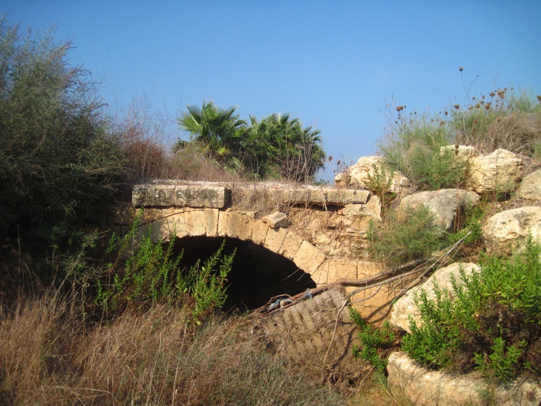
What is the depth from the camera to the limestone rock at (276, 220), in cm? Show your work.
Edge pixels: (261, 221), (288, 218)
Real span across the line of sight ≈ 34.8 cm
Span in the image = √((288 − 261)² + (221 − 218)²) = 27 px
Focal length ≈ 460 px
Distance = focal length × real span ÷ span in the image = 460 × 34.8 ÷ 27 = 592.9 cm
